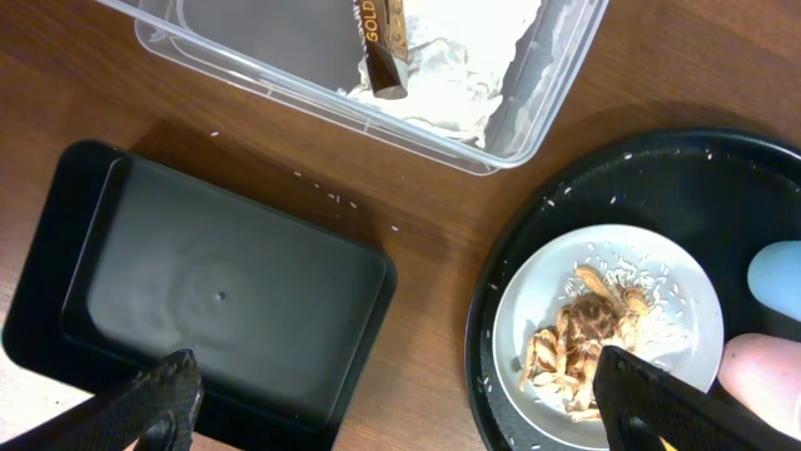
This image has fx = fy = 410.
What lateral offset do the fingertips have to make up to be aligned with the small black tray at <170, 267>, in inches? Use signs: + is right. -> -7.8
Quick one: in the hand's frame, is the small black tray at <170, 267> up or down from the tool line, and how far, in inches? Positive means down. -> 4.5
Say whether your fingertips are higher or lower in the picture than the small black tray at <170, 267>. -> lower
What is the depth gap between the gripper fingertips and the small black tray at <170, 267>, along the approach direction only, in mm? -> 226
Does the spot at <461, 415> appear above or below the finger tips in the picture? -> below
